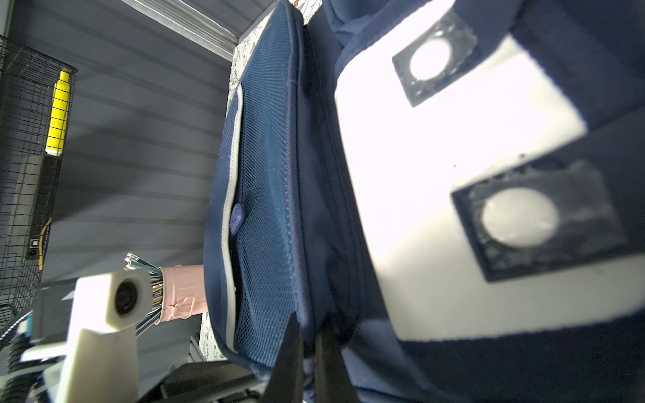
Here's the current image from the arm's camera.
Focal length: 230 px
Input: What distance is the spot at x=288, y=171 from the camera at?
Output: 96 mm
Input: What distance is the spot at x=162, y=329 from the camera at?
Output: 538 mm
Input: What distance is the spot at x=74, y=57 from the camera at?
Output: 424 mm
